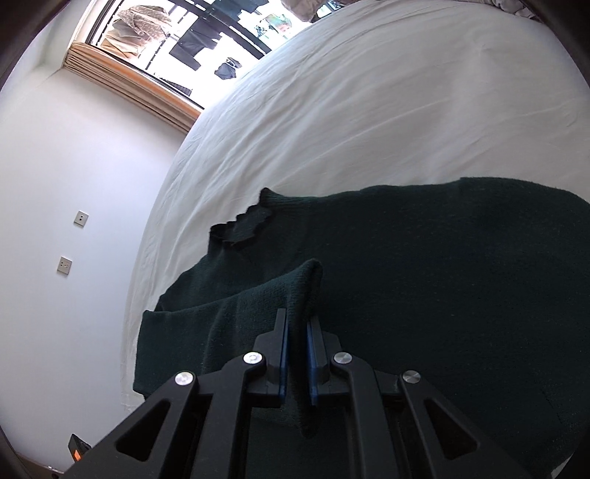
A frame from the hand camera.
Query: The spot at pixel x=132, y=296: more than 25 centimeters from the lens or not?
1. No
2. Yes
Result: 2.
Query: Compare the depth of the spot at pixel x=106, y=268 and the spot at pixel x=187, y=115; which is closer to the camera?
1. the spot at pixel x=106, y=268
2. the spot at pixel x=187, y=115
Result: 1.
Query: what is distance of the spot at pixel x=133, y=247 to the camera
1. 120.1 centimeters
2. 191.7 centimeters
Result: 1.
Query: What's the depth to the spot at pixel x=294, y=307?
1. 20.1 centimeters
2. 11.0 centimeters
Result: 2.
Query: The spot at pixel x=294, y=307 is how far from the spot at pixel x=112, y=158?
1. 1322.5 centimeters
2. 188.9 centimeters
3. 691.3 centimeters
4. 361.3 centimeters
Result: 2.
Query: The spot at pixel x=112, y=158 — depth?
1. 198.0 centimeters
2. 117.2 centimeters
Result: 2.
